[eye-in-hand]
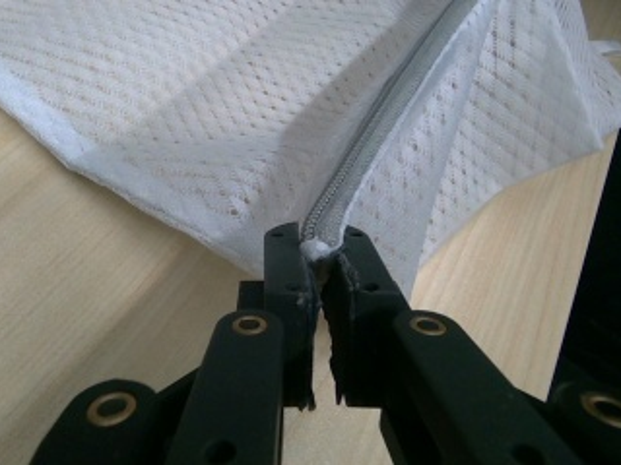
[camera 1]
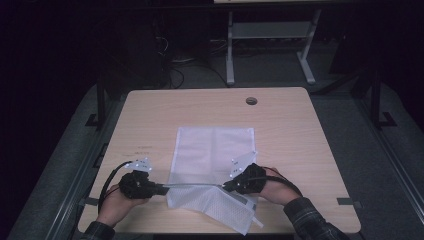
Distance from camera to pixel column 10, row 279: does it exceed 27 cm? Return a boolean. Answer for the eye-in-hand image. False
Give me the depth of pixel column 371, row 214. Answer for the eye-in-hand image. 12.9 cm.
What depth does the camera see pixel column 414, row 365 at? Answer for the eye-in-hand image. 6.2 cm.
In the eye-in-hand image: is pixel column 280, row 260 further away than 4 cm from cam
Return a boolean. True
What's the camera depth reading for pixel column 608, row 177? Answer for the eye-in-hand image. 34.1 cm.
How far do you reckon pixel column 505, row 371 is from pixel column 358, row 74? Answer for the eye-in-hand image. 13.5 cm.
